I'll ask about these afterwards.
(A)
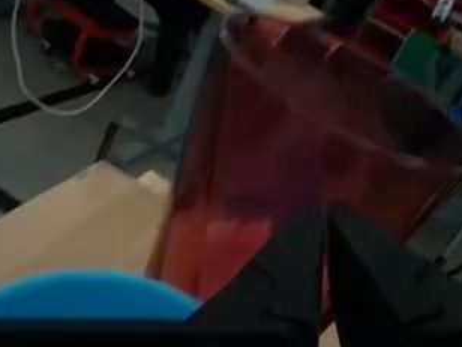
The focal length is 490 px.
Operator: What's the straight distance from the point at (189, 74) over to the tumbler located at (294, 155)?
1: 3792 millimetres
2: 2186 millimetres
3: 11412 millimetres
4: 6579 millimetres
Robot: 2
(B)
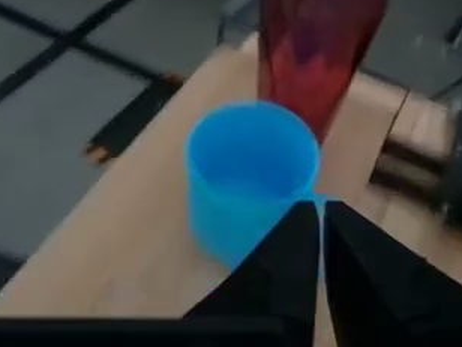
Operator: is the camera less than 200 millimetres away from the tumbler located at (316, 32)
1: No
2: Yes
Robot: 1
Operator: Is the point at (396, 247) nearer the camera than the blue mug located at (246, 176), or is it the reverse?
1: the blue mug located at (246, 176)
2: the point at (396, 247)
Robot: 2
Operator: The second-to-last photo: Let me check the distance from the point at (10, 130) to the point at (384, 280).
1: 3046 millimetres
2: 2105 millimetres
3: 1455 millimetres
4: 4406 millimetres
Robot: 2
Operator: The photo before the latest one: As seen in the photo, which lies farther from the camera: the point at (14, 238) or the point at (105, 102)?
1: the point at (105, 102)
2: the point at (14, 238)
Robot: 1
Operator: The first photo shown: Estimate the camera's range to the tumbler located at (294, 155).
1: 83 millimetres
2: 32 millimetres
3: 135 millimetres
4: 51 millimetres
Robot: 3
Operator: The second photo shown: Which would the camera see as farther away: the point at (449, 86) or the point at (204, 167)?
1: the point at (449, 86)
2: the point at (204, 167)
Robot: 1
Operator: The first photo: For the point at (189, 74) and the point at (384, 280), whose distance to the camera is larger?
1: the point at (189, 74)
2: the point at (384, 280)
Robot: 1
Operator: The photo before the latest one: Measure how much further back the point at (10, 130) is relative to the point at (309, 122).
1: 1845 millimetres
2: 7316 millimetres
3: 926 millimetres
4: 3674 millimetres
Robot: 1
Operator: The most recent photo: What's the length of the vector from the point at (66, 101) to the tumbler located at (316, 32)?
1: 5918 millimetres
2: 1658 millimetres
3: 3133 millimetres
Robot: 2
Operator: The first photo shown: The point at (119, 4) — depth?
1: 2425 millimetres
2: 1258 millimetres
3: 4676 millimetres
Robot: 1
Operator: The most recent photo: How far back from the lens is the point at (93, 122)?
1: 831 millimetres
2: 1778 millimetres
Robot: 2
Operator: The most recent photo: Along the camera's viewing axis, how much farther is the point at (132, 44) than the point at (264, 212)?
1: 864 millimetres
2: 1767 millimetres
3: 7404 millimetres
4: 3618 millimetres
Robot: 2
